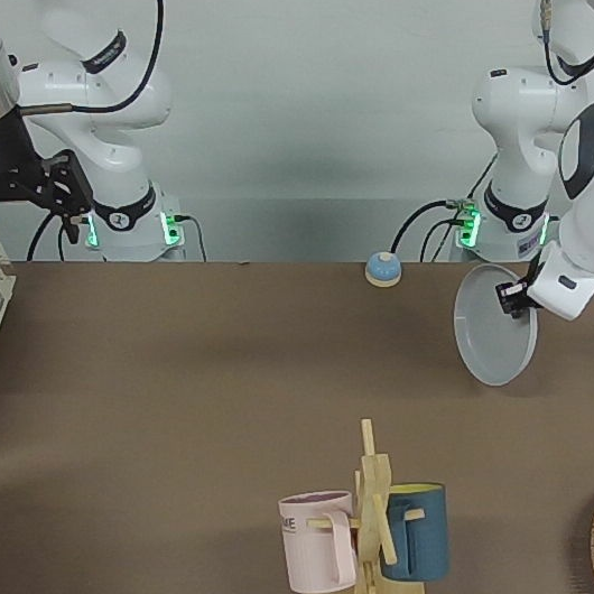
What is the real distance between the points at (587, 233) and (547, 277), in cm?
7.3
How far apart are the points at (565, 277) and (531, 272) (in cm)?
8.7
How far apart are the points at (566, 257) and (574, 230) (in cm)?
3.3
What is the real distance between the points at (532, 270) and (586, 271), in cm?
9.6
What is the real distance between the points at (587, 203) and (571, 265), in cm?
8.0
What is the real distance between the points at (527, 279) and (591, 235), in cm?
15.8
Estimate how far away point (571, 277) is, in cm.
80.5
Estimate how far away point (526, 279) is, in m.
0.902
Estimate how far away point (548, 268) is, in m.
0.807
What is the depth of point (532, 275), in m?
0.883
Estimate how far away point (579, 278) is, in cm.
80.5
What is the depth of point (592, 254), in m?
0.772
